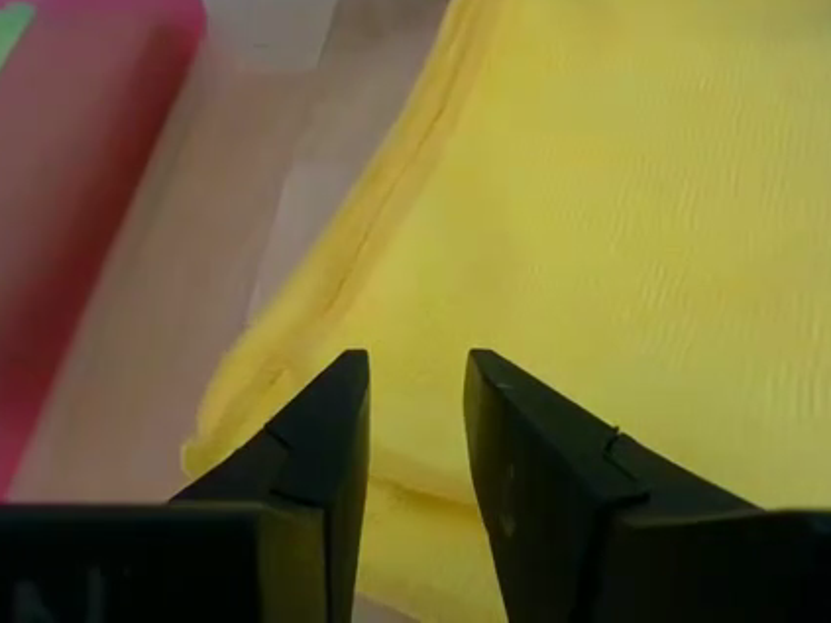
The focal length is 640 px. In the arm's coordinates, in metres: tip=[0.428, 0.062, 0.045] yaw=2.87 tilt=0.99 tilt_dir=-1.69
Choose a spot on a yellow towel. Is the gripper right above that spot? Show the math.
Yellow towel: at (663, 207)
Spot straight below the gripper: (446, 464)
Error right in the image ~ 0.062 m
Error up in the image ~ 0.063 m
Image right, in the arm's axes = (cos(yaw), sin(yaw)) = (cos(2.87), sin(2.87)) = (-0.963, 0.268)
Image up, in the arm's axes = (-sin(yaw), cos(yaw)) = (-0.268, -0.963)
Move = error right * image right + error up * image up = 0.062 * (-0.963, 0.268) + 0.063 * (-0.268, -0.963) = (-0.077, -0.044) m
New position = tip + move = (0.428, 0.062) + (-0.077, -0.044) = (0.351, 0.018) m
Length of the move = sqrt((-0.077)**2 + (-0.044)**2) = 0.089 m
Lined up (within 0.02 m)? 0.089 >= 0.02, so no
